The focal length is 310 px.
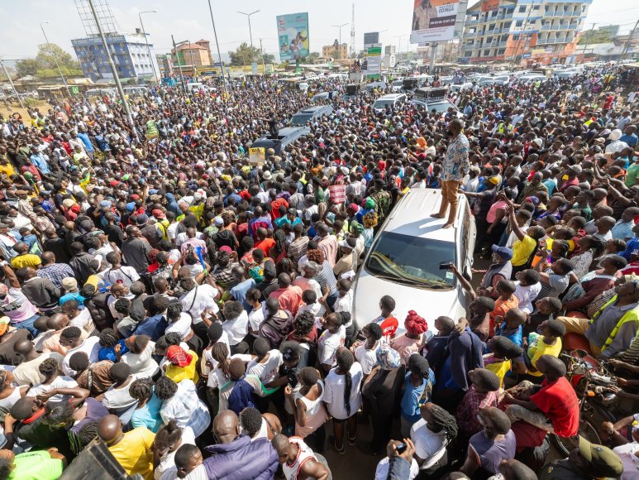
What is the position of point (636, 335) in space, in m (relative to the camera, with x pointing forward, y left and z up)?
(3.20, -3.11, -0.94)

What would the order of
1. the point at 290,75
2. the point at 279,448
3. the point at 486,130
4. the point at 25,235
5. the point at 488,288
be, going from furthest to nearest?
the point at 290,75 → the point at 486,130 → the point at 25,235 → the point at 488,288 → the point at 279,448

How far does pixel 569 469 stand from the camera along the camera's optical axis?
82.1 inches

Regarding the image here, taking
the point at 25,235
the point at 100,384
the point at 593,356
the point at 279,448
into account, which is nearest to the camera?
the point at 279,448

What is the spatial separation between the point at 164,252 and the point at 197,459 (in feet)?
11.3

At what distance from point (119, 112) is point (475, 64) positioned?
61.0 m

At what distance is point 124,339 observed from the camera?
148 inches

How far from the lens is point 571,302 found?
154 inches

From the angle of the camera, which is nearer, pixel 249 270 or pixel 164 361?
pixel 164 361

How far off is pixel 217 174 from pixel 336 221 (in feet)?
18.9

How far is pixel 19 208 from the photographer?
7.27 m

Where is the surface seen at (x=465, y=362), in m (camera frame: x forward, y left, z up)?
(2.94, -1.35, -1.13)

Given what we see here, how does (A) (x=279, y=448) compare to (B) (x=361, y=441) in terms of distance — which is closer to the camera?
(A) (x=279, y=448)

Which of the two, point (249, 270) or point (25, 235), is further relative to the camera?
point (25, 235)

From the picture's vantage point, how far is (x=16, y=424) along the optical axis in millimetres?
2710

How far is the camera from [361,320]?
4.04m

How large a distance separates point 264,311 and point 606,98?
83.3 feet

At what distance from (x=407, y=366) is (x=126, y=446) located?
8.17 feet

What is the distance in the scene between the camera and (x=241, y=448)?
225 centimetres

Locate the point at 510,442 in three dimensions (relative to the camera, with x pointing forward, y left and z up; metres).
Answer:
(2.35, -1.40, -1.49)

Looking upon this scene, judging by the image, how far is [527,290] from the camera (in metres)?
3.89

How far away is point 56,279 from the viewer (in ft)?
15.4

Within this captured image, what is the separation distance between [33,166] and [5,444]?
11.8 meters
